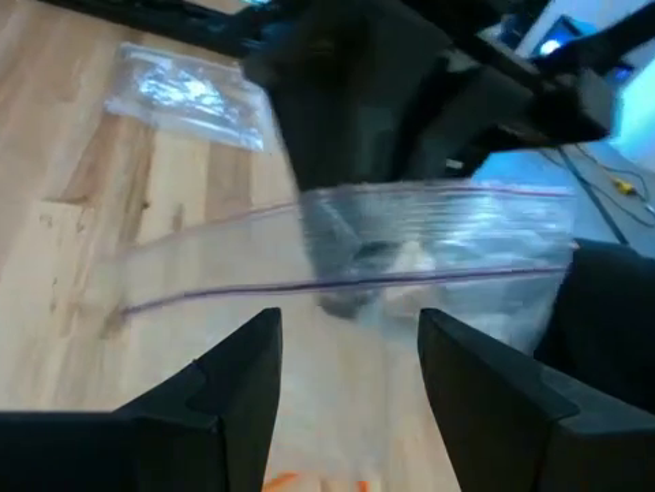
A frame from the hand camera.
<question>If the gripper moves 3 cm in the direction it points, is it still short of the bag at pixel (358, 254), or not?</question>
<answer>nope</answer>
